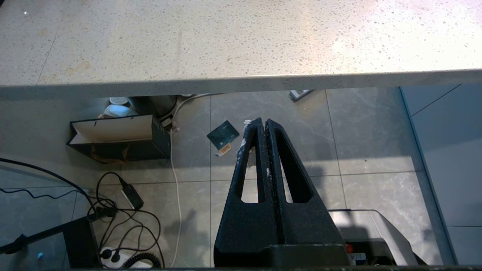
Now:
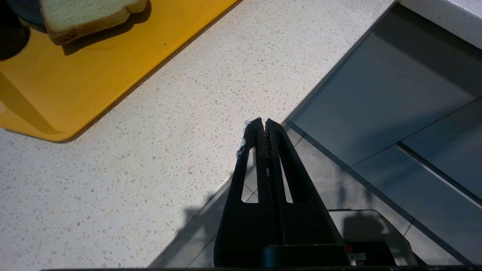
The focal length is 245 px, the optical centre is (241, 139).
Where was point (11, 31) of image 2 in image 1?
out of view
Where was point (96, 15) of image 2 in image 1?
out of view
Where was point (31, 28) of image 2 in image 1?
out of view
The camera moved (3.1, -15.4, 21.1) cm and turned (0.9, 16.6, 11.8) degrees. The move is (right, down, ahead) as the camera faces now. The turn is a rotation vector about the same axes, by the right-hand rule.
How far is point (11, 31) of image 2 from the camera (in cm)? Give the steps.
Match in image 1: out of view, so can't triangulate
Depth ≈ 31.5 cm
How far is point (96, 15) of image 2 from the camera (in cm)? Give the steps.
Match in image 1: out of view, so can't triangulate
Depth ≈ 30.0 cm
